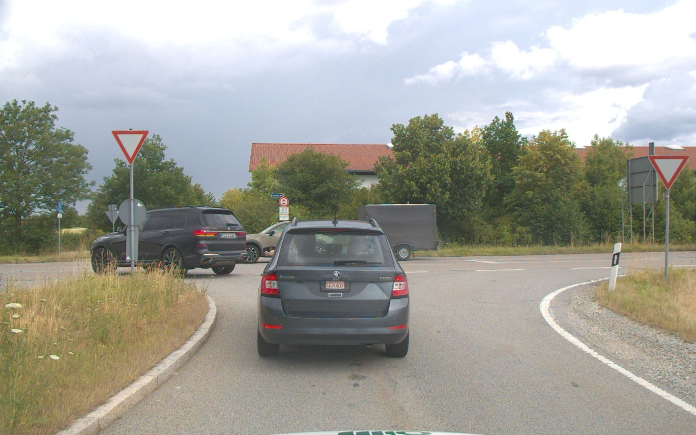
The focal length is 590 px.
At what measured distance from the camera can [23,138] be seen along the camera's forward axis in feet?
107

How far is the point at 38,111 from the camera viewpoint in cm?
3432

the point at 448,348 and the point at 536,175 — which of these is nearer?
the point at 448,348

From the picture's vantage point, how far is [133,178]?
48.1 metres

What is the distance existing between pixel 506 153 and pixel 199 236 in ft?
110

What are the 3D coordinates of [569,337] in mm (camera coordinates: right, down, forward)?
(2807, 1532, 7607)

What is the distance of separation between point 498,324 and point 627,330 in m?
1.72

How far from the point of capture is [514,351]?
6.67m

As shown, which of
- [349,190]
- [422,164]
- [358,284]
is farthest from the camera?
[349,190]

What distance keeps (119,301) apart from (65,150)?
98.6ft

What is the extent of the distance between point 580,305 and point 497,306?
152cm

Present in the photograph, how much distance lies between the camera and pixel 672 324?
8151 mm

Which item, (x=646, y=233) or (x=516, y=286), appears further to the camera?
(x=646, y=233)

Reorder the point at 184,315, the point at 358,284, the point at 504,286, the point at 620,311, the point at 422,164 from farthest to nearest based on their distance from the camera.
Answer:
1. the point at 422,164
2. the point at 504,286
3. the point at 620,311
4. the point at 184,315
5. the point at 358,284

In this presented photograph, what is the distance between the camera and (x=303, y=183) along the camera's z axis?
4316cm

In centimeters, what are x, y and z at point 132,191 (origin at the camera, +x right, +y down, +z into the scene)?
(-1858, -183, 4925)

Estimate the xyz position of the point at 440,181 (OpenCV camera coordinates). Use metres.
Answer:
(5.28, -1.85, 35.52)

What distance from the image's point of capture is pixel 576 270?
1637 centimetres

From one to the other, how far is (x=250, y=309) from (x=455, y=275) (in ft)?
23.9

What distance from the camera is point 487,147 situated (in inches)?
1786

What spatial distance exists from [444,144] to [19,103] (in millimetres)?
24797

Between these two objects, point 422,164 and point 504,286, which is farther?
point 422,164

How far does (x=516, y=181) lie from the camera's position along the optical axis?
127 feet
